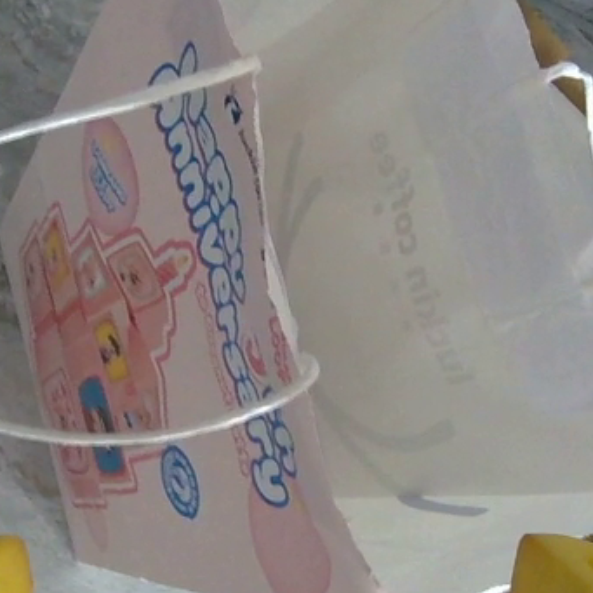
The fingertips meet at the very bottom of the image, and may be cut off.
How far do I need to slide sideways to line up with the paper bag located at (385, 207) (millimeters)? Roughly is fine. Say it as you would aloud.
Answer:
right: fifty millimetres
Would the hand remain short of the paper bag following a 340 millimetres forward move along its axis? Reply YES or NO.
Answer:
NO
